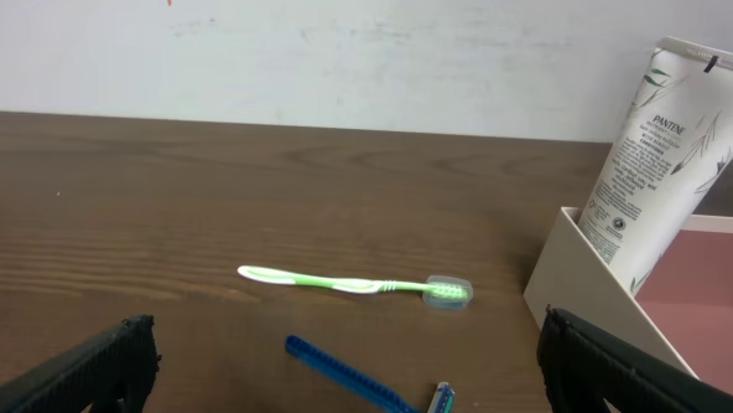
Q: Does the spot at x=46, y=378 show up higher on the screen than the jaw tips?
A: nope
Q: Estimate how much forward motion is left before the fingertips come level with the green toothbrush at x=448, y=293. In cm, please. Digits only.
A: 17.6
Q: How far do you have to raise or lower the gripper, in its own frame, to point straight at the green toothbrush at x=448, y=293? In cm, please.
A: 13.8 down
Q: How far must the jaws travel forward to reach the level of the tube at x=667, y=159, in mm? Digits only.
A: 129
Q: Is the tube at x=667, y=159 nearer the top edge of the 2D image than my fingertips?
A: yep
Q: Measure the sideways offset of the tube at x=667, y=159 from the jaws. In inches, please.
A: 6.9 to the right
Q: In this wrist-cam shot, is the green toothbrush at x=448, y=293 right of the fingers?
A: yep
